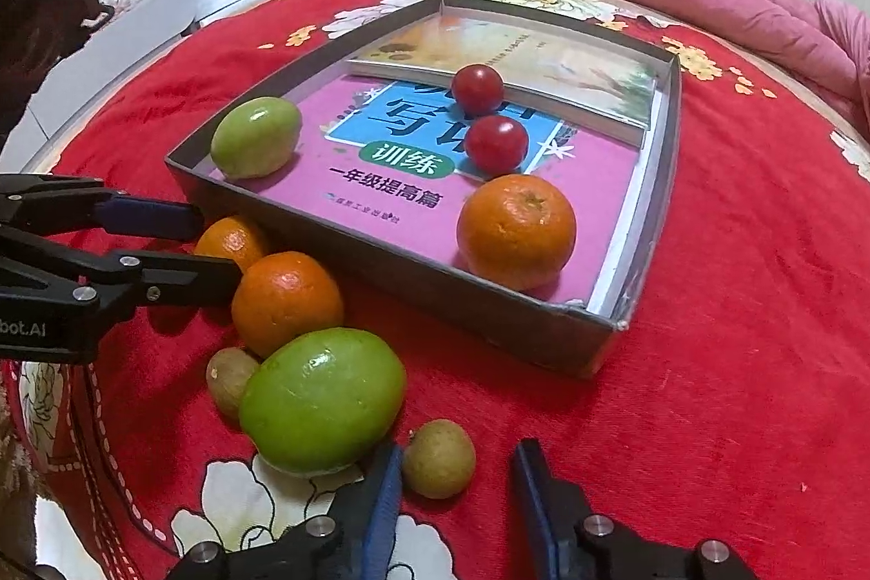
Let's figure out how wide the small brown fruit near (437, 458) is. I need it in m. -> About 0.021 meters.
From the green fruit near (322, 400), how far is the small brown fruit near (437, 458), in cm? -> About 3.6 centimeters.
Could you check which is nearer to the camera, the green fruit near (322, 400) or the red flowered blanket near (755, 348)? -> The green fruit.
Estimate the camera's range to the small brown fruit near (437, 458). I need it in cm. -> About 10.9 centimeters.
